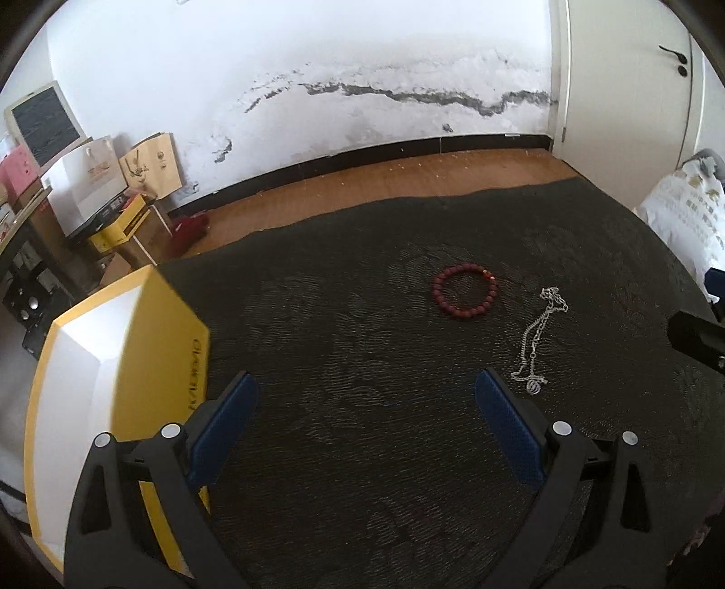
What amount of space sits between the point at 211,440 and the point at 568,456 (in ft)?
0.342

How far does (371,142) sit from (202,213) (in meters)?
1.076

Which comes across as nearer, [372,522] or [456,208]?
[372,522]

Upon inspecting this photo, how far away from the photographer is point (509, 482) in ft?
0.474

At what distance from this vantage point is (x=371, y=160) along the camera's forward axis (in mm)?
1403

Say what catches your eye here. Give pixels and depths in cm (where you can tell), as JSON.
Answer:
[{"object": "dark mat", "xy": [363, 453], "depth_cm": 18.1}, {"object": "yellow box", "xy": [113, 363]}]

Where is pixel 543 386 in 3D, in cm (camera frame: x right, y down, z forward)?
(14.7, 7.6, 18.5)

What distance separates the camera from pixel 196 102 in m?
0.956

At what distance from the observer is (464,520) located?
135 mm

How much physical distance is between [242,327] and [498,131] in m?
1.722

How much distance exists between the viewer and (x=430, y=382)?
20.9 centimetres

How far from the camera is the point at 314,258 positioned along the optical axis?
1.055 ft

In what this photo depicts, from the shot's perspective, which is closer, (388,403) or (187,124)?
(388,403)

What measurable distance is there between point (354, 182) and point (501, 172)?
0.780 meters

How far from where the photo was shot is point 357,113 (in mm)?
1199

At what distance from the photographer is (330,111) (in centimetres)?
116.7

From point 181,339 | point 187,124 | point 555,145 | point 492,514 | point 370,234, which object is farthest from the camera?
point 555,145

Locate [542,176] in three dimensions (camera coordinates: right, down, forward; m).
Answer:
(0.965, -0.632, 1.174)
